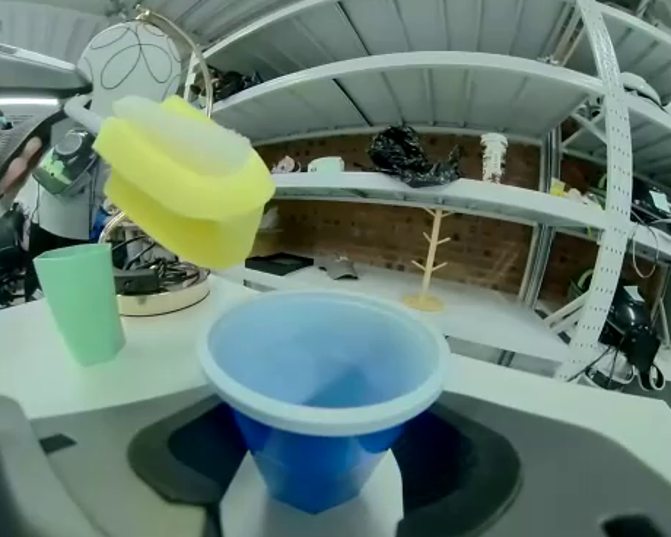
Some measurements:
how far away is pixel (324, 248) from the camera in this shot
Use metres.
1.571 m
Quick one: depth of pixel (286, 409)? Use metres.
0.042 m
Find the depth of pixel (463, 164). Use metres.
1.096 m
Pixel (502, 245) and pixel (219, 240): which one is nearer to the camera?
pixel (219, 240)
